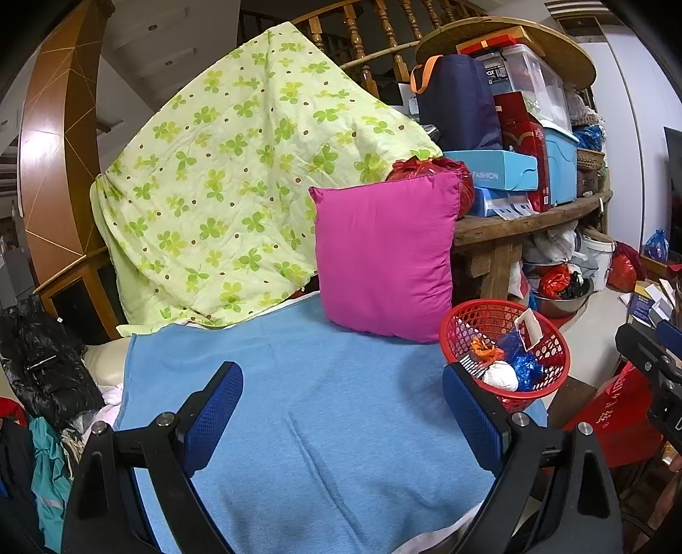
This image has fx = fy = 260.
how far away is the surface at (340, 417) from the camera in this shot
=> 17.0 inches
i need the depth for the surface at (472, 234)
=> 20.3 inches
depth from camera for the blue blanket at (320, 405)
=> 18.4 inches
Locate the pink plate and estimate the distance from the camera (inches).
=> I can't spot any pink plate.
